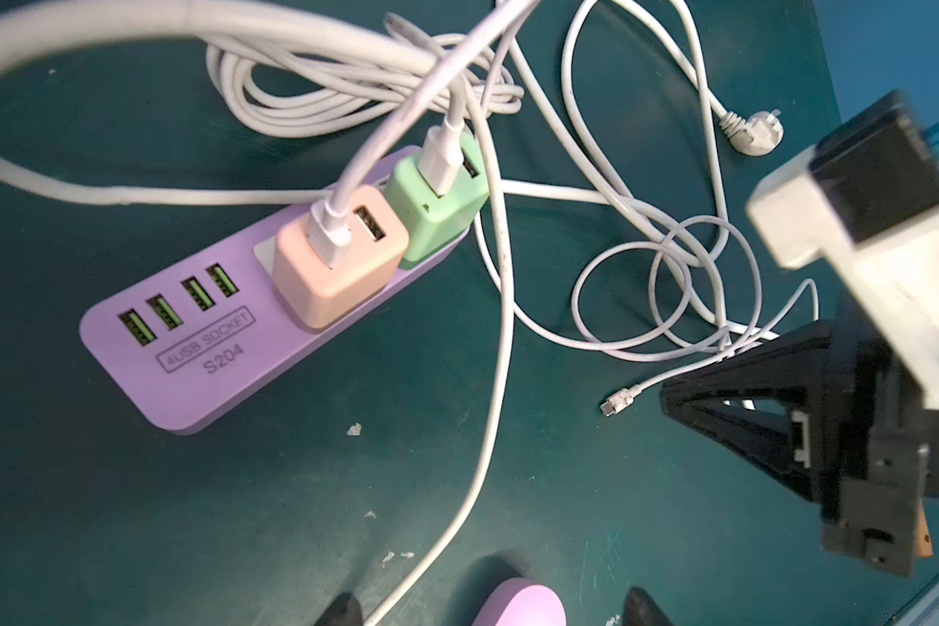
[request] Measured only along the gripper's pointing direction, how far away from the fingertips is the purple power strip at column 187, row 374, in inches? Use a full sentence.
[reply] Along the tool axis, the purple power strip at column 187, row 374 sits beyond the tool tip by 2.8 in.
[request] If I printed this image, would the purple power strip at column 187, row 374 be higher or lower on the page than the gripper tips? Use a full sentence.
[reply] The purple power strip at column 187, row 374 is higher in the image.
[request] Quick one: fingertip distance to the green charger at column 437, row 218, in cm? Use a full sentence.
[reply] The green charger at column 437, row 218 lies roughly 11.7 cm from the fingertips.
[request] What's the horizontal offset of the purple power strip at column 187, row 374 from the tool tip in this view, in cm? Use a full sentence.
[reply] The side offset from the fingertips to the purple power strip at column 187, row 374 works out to 10.8 cm to the left.
